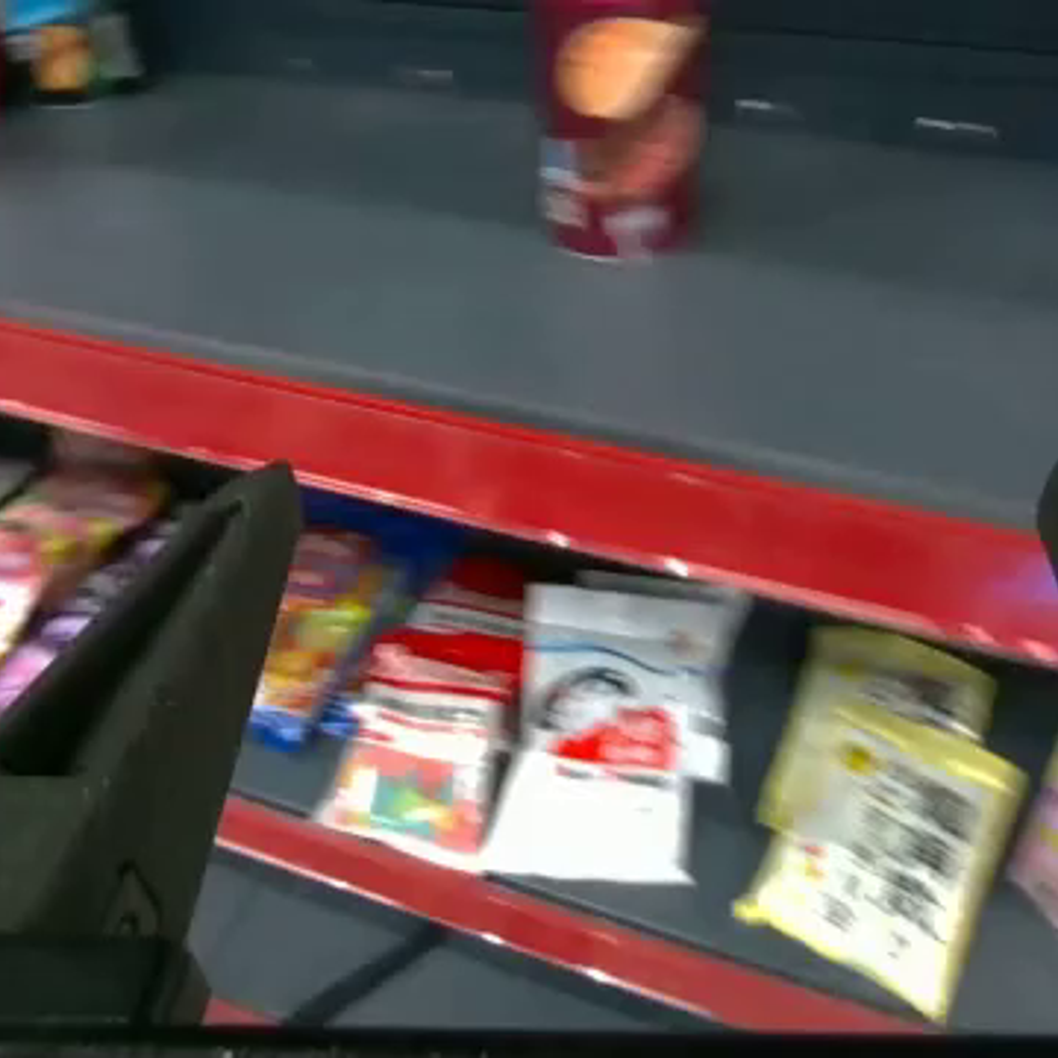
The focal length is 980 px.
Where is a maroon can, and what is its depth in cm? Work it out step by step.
Location: (618, 133)
Endpoints: (545, 129), (700, 129)
Span in pixels = 700 - 545 = 155 px
True span ≈ 6.5 cm
Distance = focal length * true span / span in pixels = 980 * 6.5 / 155 = 41.1 cm
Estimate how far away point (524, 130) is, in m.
0.552
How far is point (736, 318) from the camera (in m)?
0.394
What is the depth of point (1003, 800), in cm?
68.9
